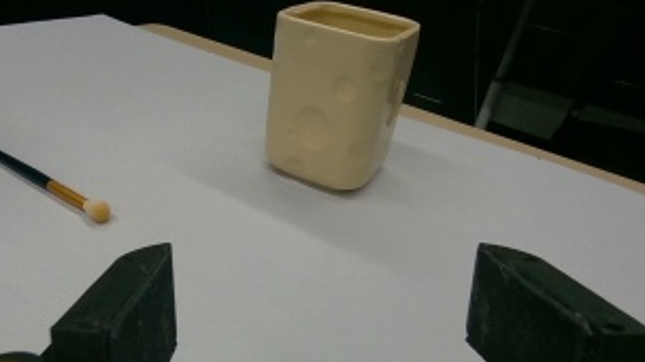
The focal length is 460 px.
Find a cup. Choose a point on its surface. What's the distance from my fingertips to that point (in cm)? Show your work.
Where the fingertips would meet: at (318, 270), depth ≈ 11.2 cm
Cup: at (343, 45), depth ≈ 27.3 cm
Ahead = object depth - fingertip depth = 27.3 - 11.2 = 16.1 cm
Right of the fingertips ≈ 2.8 cm
Down from the fingertips ≈ -12.4 cm
Total distance = √(ahead² + right² + down²) = √(16.1² + 2.8² + (-12.4)²) = 20.5 cm
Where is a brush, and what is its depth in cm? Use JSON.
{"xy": [96, 207], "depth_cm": 27.3}
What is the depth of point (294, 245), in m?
0.283
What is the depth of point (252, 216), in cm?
30.4
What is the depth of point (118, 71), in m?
0.484
